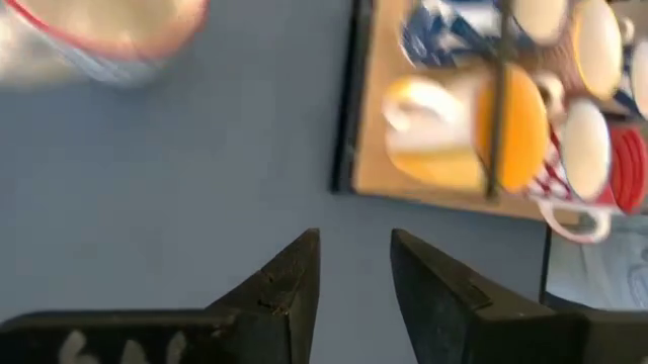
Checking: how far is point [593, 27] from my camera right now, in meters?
0.279 m
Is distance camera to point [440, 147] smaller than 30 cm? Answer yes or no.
yes
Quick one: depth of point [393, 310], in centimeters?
36.3 cm
